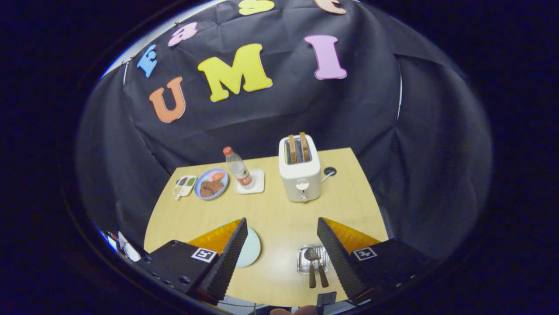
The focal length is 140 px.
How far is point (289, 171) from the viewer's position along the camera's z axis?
401 mm

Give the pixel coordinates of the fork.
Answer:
[322,276]

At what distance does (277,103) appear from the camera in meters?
0.644

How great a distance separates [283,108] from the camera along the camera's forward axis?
26.16 inches

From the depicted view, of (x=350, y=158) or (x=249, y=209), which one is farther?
(x=350, y=158)

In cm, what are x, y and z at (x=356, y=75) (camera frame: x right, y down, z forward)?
(37.2, -50.0, 51.1)

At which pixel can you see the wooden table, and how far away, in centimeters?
[279, 215], 46.6 centimeters

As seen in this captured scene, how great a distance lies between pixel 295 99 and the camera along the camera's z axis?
63.2 centimetres

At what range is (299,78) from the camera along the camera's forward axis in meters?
0.554

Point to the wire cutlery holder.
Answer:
(304, 261)

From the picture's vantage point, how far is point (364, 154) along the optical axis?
851mm

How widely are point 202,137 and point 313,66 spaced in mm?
765

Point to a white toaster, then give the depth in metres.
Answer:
(300,174), 0.390 metres

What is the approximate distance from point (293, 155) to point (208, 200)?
449mm

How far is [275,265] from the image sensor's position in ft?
1.008

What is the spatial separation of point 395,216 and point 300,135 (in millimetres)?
925

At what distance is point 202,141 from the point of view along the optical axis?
77.1cm

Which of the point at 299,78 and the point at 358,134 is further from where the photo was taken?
the point at 358,134

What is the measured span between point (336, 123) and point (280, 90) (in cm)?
36.2

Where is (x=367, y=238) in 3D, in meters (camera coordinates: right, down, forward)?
(0.071, 0.075, 0.085)

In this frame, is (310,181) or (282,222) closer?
(310,181)

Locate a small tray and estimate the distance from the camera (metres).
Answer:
[184,184], 0.627 metres

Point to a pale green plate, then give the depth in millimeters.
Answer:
(250, 250), 353 millimeters
